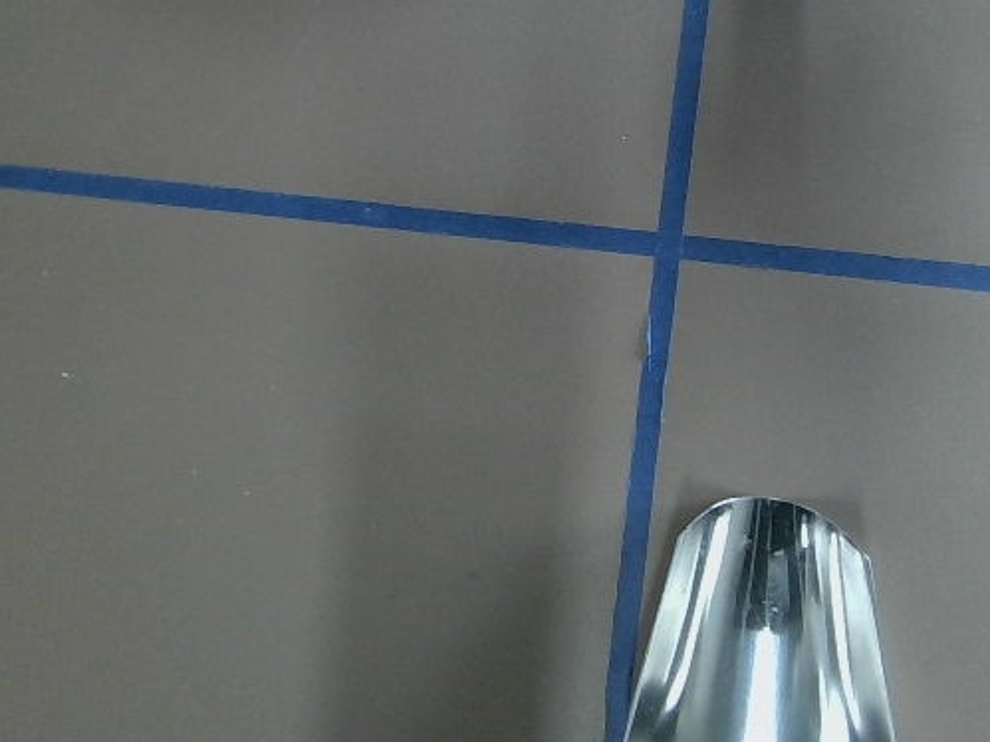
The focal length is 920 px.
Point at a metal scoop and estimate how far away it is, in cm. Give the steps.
Position in the image: (762, 675)
Endpoints: (653, 631), (875, 631)
Size in pixels = 875 - 653 = 222 px
True size ≈ 8.3 cm
Distance = focal length · true size / size in pixels = 920 · 8.3 / 222 = 34.4 cm
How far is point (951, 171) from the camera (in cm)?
36.1
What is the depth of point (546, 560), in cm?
36.3
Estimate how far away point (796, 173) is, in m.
0.365
